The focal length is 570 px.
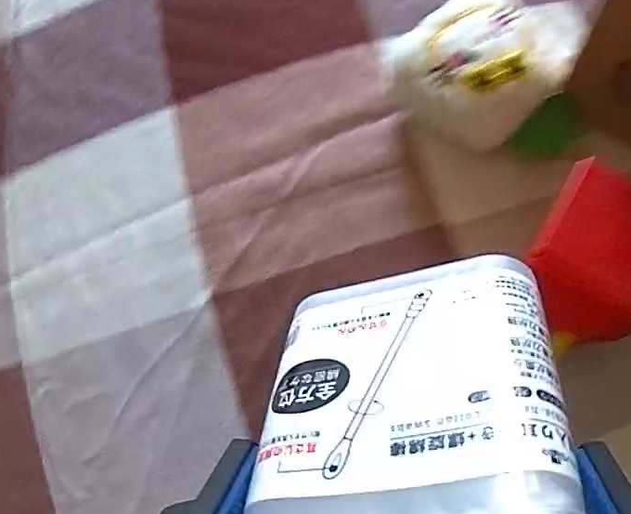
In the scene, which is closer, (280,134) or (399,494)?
(399,494)

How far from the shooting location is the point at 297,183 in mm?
250

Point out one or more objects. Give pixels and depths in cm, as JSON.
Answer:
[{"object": "swab box", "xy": [418, 454], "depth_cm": 9.1}, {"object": "checked tablecloth", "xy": [57, 213], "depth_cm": 26.7}]

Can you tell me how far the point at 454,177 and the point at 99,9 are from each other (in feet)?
0.76

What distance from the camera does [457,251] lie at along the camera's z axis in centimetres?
23.1

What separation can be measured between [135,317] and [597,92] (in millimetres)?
222

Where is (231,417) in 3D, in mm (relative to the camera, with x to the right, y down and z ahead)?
(-36, 65, 227)

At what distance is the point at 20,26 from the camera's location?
0.31 metres

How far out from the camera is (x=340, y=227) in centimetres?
24.2

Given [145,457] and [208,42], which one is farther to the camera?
[208,42]

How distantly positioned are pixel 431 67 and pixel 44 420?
0.23m

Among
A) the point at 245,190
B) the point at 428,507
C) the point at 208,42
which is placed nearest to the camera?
the point at 428,507

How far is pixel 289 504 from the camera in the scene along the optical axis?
0.09 meters

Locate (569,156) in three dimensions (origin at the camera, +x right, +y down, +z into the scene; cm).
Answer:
(11.2, -4.7, 23.4)

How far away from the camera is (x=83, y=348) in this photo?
246 mm

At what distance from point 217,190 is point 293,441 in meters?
0.17

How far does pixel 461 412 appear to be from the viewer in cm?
9.4

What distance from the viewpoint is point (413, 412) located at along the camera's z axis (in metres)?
0.10
